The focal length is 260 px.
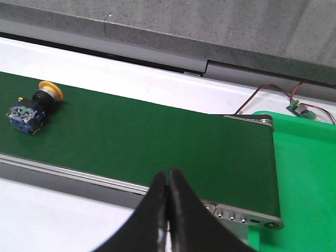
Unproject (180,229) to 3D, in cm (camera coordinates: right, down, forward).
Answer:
(0.3, 3.0, 7.0)

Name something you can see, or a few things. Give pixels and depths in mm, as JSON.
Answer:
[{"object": "green tray", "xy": [310, 179], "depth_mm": 404}]

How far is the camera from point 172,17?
561mm

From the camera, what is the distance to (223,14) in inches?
23.24

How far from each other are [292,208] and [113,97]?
314mm

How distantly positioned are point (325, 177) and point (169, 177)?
0.39m

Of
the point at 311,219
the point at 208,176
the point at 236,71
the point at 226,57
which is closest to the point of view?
the point at 208,176

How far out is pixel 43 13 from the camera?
1.763 ft

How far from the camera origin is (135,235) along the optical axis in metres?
0.07

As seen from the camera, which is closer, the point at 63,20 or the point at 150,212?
the point at 150,212

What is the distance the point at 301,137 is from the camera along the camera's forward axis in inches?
18.25

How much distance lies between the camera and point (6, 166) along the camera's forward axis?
353mm

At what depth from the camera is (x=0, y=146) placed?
1.094 feet

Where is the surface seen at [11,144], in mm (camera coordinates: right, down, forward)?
(-206, 32, 337)

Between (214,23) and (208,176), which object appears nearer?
(208,176)

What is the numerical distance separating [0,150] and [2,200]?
7.6 centimetres

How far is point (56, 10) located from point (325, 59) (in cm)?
54.4

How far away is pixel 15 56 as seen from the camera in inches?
22.77
